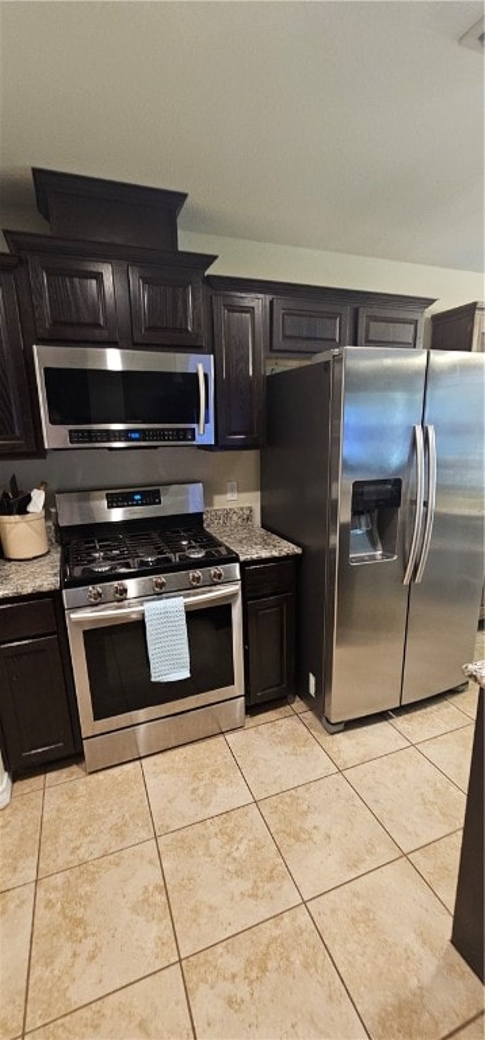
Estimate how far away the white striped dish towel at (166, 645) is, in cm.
188.5
